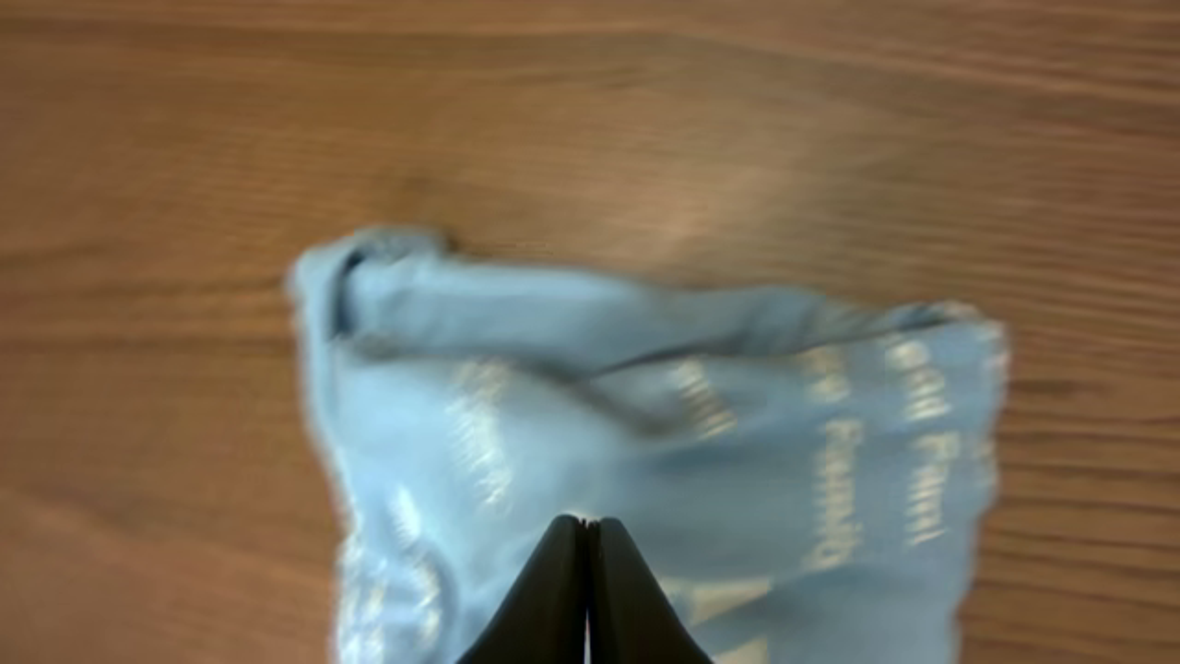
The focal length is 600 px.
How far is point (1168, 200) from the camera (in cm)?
18.5
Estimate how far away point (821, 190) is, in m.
0.202
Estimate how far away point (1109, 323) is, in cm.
18.8
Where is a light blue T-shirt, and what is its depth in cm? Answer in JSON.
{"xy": [751, 417], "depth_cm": 19.5}
